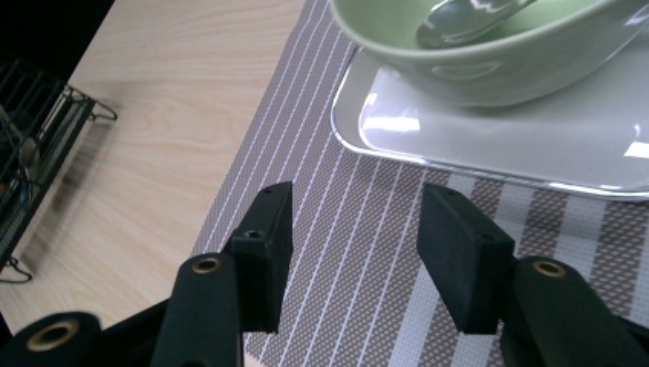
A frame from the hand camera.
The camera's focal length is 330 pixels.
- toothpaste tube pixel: no toothpaste tube in view
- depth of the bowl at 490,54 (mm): 92
